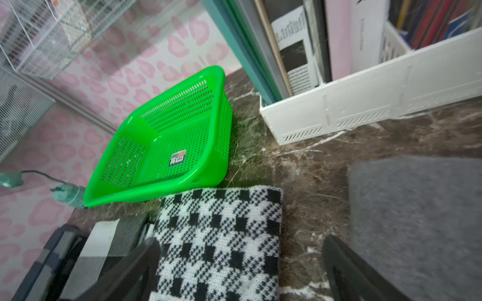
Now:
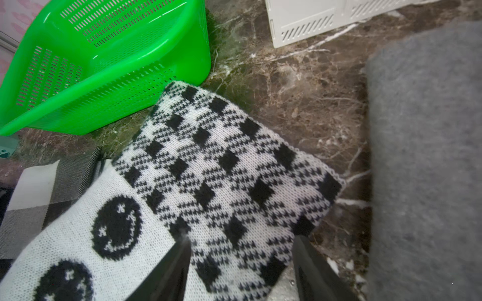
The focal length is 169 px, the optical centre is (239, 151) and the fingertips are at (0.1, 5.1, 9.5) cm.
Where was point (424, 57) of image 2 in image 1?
[385, 181]
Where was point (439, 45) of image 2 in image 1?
[395, 174]
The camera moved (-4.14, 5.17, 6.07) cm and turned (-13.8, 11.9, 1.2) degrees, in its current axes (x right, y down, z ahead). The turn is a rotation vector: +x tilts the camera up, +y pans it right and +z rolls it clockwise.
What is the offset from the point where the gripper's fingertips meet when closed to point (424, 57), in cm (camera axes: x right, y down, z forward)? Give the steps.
Same point in image 1: (385, 181)
Lens distortion: small
Corrected for the turn = (385, 181) rotated by (13.8, -11.9, -1.2) degrees = (331, 136)
Parallax in x = 331 − 424 = -93 px
Pixels from centre = 331 − 239 = 92 px
Depth = (focal length × move right − pixels from centre × move ahead) ÷ parallax = (169 × (-4.14) − 92 × 6.07) ÷ (-93) = (-699.66 − 558.44) ÷ (-93) = -1258.1 ÷ (-93) = 13.5 cm
Right of the camera ≈ 14.9 cm
Down from the camera ≈ -7.0 cm
From the fingertips = (right, down, depth) − fingertips = (14.9, -7.0, 13.5) − (0.1, 5.1, 9.5) = (14.8, -12.1, 4.0) cm
Would the fingertips close on that exact spot? no
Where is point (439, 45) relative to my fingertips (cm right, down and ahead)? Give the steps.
Same point in image 1: (395, 174)
Lens distortion: small
Corrected for the turn = (395, 174) rotated by (13.8, -11.9, -1.2) degrees = (340, 130)
Parallax in x = 340 − 439 = -99 px
Pixels from centre = 340 − 239 = 101 px
Depth = (focal length × move right − pixels from centre × move ahead) ÷ parallax = (169 × (-4.14) − 101 × 6.07) ÷ (-99) = (-699.66 − 613.07) ÷ (-99) = -1312.73 ÷ (-99) = 13.3 cm
Right of the camera ≈ 15.8 cm
Down from the camera ≈ -7.8 cm
From the fingertips = (right, down, depth) − fingertips = (15.8, -7.8, 13.3) − (0.1, 5.1, 9.5) = (15.7, -12.9, 3.8) cm
Would the fingertips close on that exact spot? no
